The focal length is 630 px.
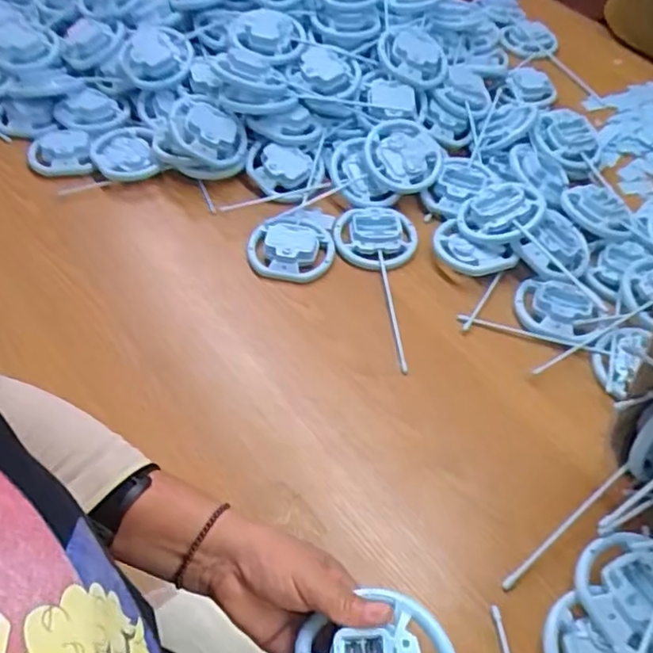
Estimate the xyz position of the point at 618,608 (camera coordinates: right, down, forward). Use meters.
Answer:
(0.233, 0.224, 0.504)

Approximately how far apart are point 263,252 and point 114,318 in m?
0.197

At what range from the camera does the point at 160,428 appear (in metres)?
0.647

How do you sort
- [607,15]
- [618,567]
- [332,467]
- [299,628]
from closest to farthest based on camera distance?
[299,628], [618,567], [332,467], [607,15]

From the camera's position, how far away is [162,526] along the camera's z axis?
41.3 cm

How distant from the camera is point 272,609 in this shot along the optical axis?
407mm

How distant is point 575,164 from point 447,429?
1.689 feet

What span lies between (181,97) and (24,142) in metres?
0.233

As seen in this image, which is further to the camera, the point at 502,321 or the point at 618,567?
the point at 502,321

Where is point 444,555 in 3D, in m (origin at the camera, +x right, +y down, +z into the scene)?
(0.105, 0.205, 0.565)

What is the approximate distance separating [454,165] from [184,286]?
1.428 feet

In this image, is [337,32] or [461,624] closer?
[461,624]

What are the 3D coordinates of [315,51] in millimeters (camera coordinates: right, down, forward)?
(-16, -419, 962)

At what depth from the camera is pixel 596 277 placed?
0.809 m

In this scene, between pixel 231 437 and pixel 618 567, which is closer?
pixel 618 567

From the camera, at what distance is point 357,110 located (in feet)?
3.033

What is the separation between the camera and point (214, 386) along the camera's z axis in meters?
0.678

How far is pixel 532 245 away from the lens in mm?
791

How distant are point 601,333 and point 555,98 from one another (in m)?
0.597

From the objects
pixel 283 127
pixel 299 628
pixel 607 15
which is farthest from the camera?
pixel 607 15

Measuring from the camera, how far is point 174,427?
64.8cm

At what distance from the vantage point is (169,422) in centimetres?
64.9

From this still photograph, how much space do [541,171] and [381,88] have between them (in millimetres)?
286
